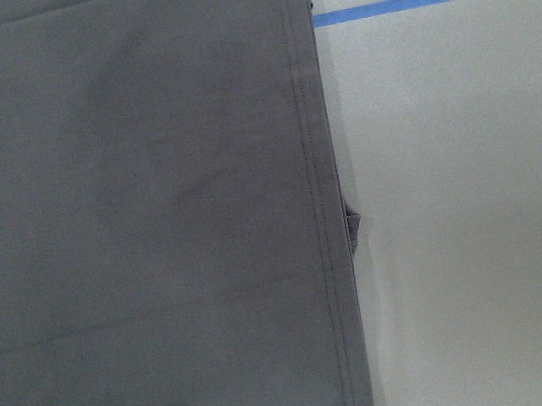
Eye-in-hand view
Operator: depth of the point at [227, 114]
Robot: 12.2 in
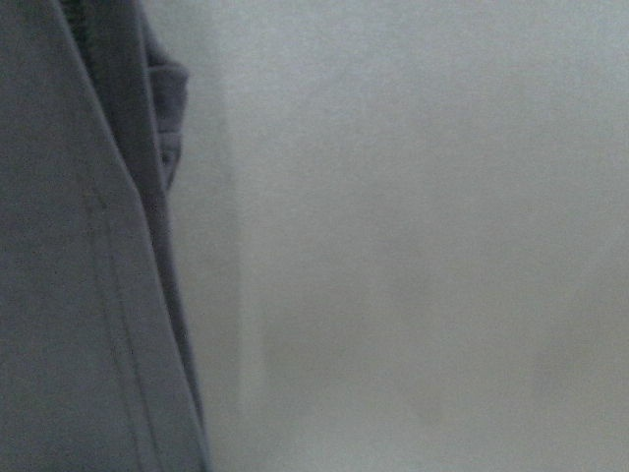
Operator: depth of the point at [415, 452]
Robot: 6.3 in
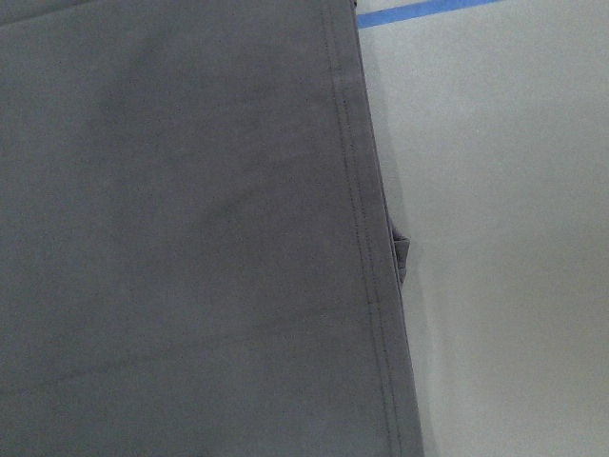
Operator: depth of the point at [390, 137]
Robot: 11.7 in
